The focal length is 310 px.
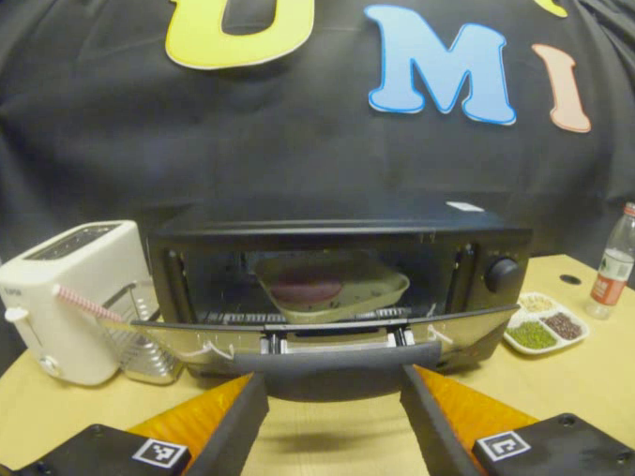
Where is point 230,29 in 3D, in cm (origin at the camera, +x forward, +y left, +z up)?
(46.0, 18.3, 49.1)

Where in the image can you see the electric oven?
(339, 275)

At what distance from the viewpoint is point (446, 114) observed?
1.790 ft

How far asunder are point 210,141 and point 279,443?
21.41 inches

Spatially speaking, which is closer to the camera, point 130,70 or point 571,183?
point 130,70

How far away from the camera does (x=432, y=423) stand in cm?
8.5

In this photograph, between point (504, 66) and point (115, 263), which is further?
point (504, 66)

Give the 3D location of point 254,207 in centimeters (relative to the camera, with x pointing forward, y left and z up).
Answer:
(32.9, 7.0, 3.9)

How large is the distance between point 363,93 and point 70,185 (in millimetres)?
658

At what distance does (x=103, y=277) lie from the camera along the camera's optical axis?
11.67 inches

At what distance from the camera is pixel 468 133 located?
0.559 m

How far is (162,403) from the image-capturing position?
260mm

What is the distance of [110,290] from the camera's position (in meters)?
0.305

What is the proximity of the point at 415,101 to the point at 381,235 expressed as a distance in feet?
1.488

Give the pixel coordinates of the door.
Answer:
(324, 336)

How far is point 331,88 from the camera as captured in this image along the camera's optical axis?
0.514m

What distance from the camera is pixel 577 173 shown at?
23.64 inches

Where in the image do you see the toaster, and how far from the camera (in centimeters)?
(76, 296), 23.2 centimeters

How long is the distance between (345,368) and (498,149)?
66.3cm

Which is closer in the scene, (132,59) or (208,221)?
(208,221)

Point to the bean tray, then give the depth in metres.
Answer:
(544, 332), 0.335 metres
